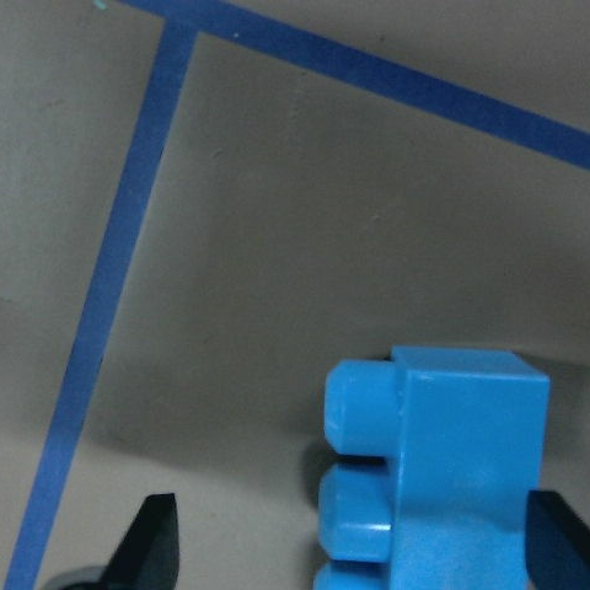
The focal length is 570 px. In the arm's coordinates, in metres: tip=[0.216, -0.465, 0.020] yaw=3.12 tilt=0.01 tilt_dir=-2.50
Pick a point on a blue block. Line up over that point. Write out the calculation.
Blue block: at (432, 519)
Where the gripper would land: (354, 501)
Offset right in the image ≈ 0.020 m
Offset up in the image ≈ -0.002 m
Image right, in the arm's axes = (cos(yaw), sin(yaw)) = (cos(3.12), sin(3.12)) = (-1.000, 0.022)
Image up, in the arm's axes = (-sin(yaw), cos(yaw)) = (-0.022, -1.000)
Move = offset right · image right + offset up · image up = 0.020 · (-1.000, 0.022) + (-0.002) · (-0.022, -1.000) = (-0.020, 0.002) m
New position = tip + move = (0.216, -0.465) + (-0.020, 0.002) = (0.196, -0.463) m
Length of the move = √((-0.020)² + 0.002²) = 0.02010 m
Lined up before the move (within 0.02 m)? 0.02010 ≥ 0.02, so no
